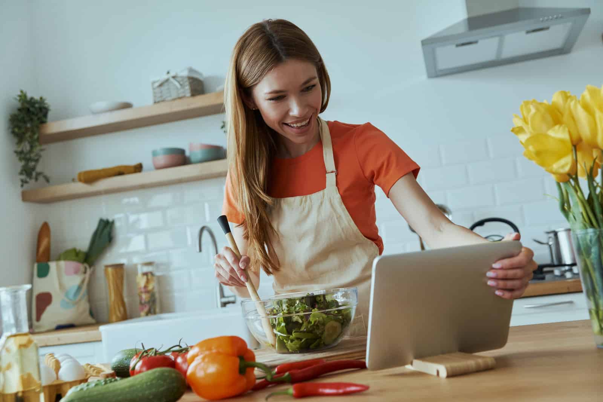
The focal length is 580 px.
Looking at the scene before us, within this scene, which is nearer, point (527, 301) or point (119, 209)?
point (527, 301)

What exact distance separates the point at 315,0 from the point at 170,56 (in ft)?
3.09

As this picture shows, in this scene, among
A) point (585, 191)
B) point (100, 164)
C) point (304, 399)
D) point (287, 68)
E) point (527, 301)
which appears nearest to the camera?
point (304, 399)

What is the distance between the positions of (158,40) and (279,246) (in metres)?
2.27

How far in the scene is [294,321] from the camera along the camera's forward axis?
1.14 metres

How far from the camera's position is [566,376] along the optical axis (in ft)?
2.59

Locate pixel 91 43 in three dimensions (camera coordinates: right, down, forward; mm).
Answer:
(-1314, -985, 3645)

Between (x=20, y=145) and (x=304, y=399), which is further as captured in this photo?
(x=20, y=145)

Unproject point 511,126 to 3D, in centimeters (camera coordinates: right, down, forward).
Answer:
(112, -40, 310)

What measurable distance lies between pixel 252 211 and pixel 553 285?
4.72 feet

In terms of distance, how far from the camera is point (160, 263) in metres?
3.43

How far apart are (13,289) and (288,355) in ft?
1.73

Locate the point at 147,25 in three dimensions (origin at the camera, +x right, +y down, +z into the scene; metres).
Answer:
(-0.95, -1.08, 3.59)

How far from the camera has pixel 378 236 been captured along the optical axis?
5.81ft

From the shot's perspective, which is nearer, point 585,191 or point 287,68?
point 287,68

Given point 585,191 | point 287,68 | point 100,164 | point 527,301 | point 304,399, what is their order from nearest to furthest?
point 304,399 < point 287,68 < point 527,301 < point 585,191 < point 100,164

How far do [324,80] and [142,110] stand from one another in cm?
180

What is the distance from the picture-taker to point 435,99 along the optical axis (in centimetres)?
320

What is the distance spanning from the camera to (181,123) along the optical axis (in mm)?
3480

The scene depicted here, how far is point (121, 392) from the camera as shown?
832mm

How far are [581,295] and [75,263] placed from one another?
105 inches

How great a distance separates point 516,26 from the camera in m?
2.64

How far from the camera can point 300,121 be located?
1.62 m
